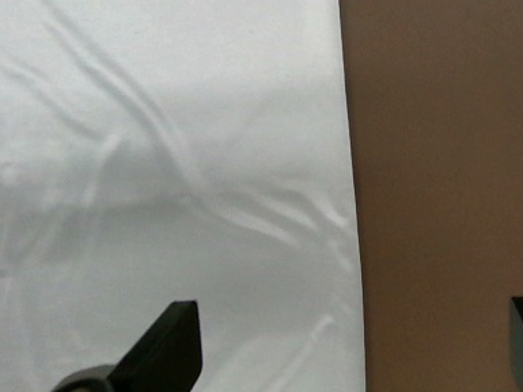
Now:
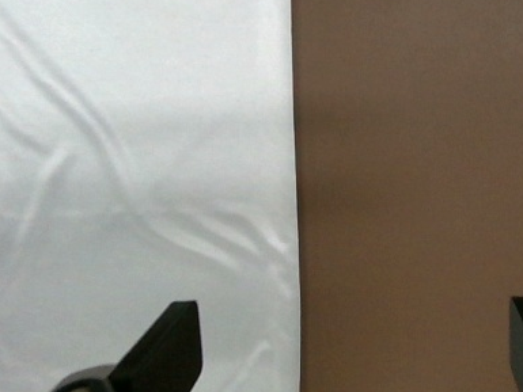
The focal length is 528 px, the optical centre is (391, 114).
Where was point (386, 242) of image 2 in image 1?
[445, 211]
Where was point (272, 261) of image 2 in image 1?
[331, 236]
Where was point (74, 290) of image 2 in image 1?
[136, 274]
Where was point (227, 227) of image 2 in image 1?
[284, 204]
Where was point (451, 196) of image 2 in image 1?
[510, 161]
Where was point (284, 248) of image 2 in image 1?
[343, 223]
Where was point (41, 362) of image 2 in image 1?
[111, 344]
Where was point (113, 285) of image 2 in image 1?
[174, 267]
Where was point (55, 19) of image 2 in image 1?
[97, 3]
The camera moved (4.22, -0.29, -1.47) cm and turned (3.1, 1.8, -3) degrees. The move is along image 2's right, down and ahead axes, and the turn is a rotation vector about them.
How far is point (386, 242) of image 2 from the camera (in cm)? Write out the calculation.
Same point in image 1: (445, 211)
Lens distortion: small
With the camera's turn undone = (445, 211) rotated by (-3.1, -1.8, 3) degrees = (423, 243)
Parallax in x = 423 - 386 = 37 px
Pixels from centre = 423 - 391 = 32 px
Depth = (focal length * move right - pixels from centre * move ahead) / parallax = (528 * 4.22 - 32 * (-1.47)) / 37 = (2228.16 - (-47.04)) / 37 = 2275.2 / 37 = 61.5 cm
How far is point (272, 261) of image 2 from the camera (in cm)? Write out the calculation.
Same point in image 1: (331, 236)
Lens distortion: small
With the camera's turn undone = (331, 236) rotated by (-3.1, -1.8, 3) degrees = (306, 263)
Parallax in x = 306 - 272 = 34 px
Pixels from centre = 306 - 391 = -85 px
Depth = (focal length * move right - pixels from centre * move ahead) / parallax = (528 * 4.22 - (-85) * (-1.47)) / 34 = (2228.16 - 124.95) / 34 = 2103.21 / 34 = 61.9 cm
